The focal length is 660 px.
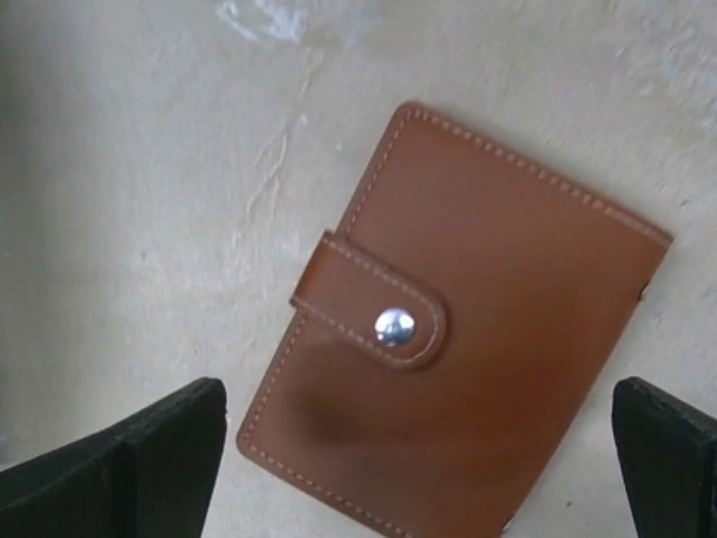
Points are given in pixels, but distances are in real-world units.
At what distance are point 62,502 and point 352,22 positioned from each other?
13.9 centimetres

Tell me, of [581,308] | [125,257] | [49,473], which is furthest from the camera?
[125,257]

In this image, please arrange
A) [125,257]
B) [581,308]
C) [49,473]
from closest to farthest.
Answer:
[49,473]
[581,308]
[125,257]

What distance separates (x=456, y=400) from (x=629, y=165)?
77 millimetres

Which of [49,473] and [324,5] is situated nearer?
[49,473]

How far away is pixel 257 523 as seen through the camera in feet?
0.641

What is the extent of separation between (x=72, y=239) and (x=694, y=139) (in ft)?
0.576

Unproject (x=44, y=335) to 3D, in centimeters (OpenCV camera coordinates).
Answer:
(-9.3, 2.0, 20.3)

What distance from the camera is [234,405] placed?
19.4 cm

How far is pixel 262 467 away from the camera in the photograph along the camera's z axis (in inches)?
7.14

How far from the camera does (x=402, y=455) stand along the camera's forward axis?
0.173m

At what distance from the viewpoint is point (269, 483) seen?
0.636 feet

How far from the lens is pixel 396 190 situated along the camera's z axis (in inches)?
6.77

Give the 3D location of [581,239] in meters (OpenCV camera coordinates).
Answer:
(0.057, -0.008, 0.163)

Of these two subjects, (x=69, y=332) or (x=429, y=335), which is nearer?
(x=429, y=335)

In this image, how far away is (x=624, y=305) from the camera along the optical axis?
0.164 metres

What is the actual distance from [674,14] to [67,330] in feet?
0.625

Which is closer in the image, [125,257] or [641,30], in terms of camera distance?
[641,30]

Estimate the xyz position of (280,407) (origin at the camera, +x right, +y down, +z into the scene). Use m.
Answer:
(-0.021, 0.038, 0.180)

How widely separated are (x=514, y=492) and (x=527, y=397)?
0.089ft

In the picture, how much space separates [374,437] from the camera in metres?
0.175

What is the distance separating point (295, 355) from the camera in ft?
0.585

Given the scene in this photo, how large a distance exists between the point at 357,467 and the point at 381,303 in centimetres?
4.6
